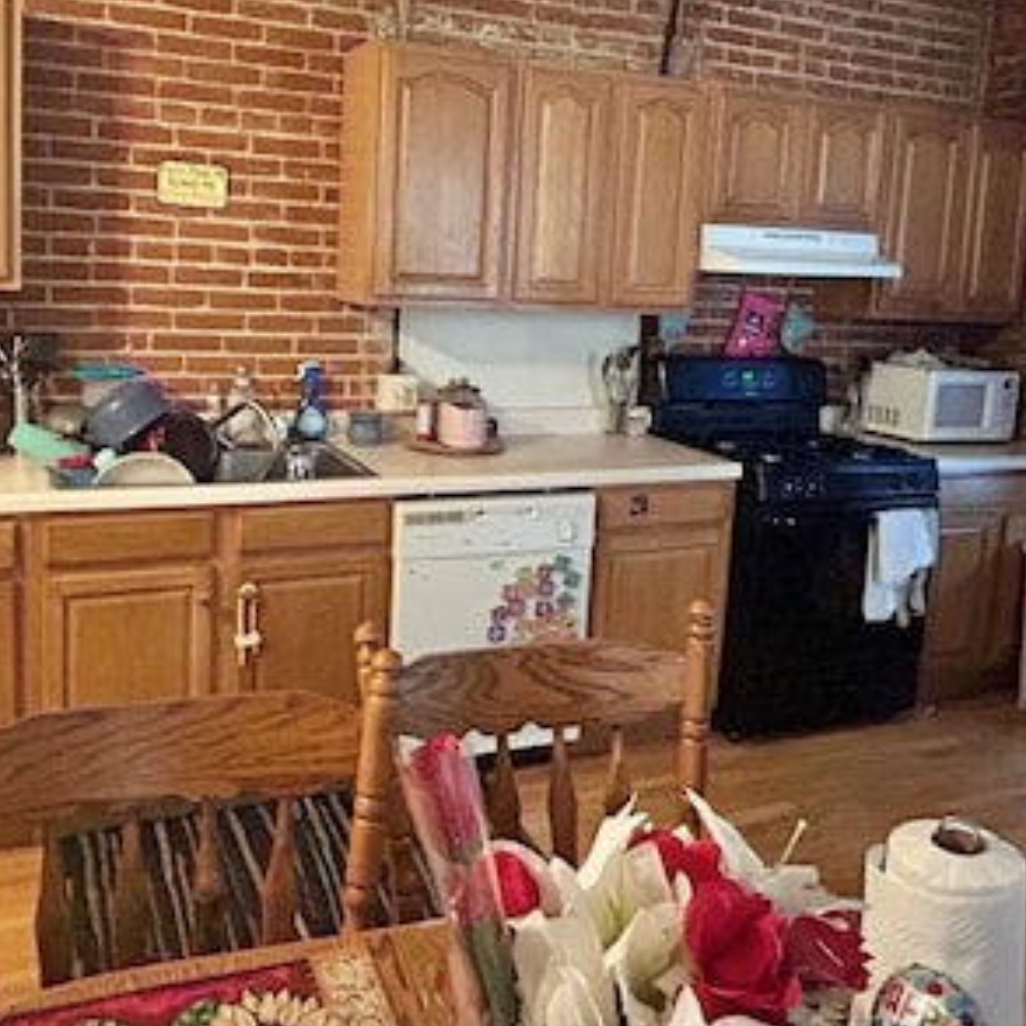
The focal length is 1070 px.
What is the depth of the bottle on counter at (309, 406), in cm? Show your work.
Opposite edges: (316, 361), (306, 443)
True span ≈ 25.1 cm
Apparent span = sqrt((316 - 306)^2 + (443 - 361)^2) = 83 px
Distance = focal length * true span / apparent span = 1070 * 25.1 / 83 = 323.6 cm
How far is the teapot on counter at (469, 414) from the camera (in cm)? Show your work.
Opposite edges: (465, 378), (465, 452)
True span ≈ 22.1 cm
Apparent span = 452 - 378 = 74 px
Distance = focal length * true span / apparent span = 1070 * 22.1 / 74 = 319.6 cm
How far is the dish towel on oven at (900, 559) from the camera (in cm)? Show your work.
Opposite edges: (904, 508), (897, 625)
True span ≈ 37.2 cm
Apparent span = sqrt((904 - 897)^2 + (625 - 508)^2) = 117 px
Distance = focal length * true span / apparent span = 1070 * 37.2 / 117 = 340.2 cm
